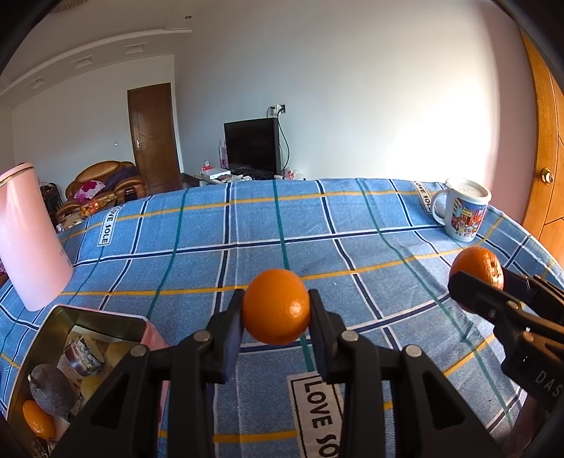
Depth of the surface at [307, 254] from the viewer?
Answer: around 27.8 cm
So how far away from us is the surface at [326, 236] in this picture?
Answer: around 30.7 cm
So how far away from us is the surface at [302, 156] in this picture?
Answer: around 151.8 cm
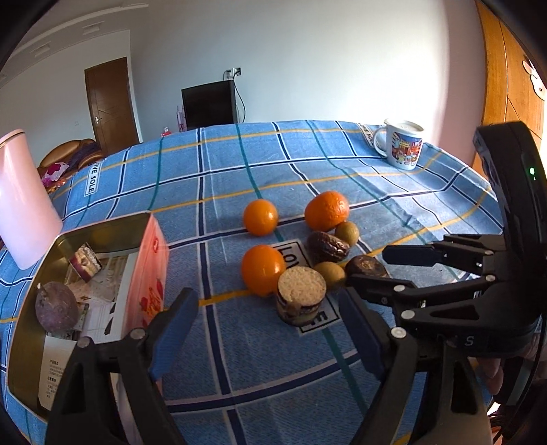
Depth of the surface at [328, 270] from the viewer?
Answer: around 15.0 cm
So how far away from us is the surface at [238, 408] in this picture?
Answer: around 8.6 cm
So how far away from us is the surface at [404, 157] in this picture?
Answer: around 37.2 cm
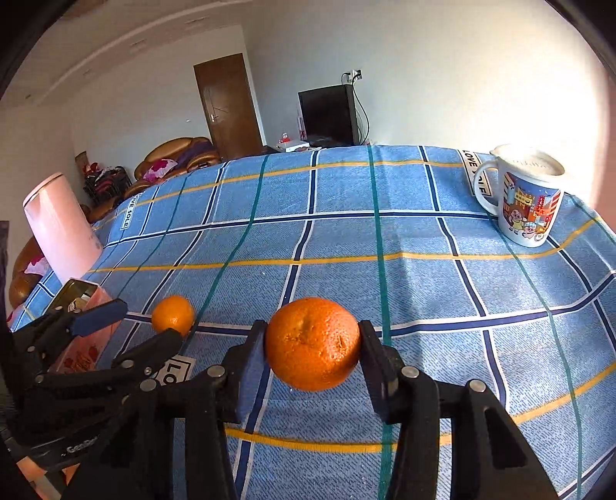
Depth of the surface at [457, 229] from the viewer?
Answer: around 22.4 cm
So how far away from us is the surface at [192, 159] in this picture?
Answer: around 278.9 cm
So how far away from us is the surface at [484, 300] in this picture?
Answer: around 15.0 cm
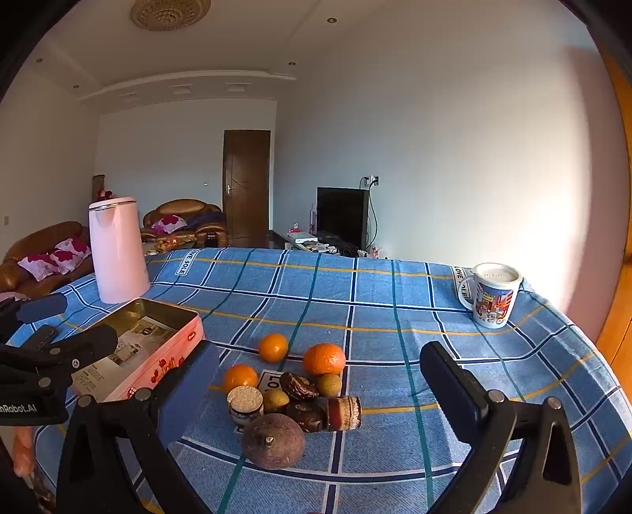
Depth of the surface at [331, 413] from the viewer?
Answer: around 18.4 cm
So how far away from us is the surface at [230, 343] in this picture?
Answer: around 31.1 cm
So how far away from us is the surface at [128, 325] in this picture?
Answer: around 30.0 cm
